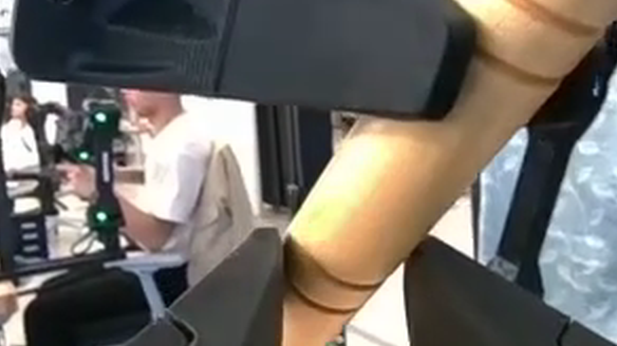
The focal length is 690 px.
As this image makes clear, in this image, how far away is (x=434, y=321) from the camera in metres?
0.089

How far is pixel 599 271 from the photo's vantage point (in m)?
2.605

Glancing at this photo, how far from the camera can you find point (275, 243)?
0.100 meters

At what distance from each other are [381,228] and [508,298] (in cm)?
1.8

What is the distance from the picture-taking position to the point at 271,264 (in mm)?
92

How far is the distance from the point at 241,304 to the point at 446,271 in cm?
2.8

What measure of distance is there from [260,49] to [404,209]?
29mm

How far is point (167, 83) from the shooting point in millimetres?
108

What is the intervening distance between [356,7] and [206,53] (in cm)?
2.7

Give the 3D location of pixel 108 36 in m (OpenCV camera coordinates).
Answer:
(-0.034, -0.023, 0.114)

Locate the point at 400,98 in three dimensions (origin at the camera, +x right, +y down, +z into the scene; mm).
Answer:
(11, -9, 81)

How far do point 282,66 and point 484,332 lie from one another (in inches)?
1.64

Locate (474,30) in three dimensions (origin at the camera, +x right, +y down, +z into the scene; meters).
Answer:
(0.019, -0.016, 0.079)

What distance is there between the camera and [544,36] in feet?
0.251

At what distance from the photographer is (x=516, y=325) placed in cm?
7.4

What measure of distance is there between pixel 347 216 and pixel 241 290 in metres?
0.018

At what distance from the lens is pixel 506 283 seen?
0.086m

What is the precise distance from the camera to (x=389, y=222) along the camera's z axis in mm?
91
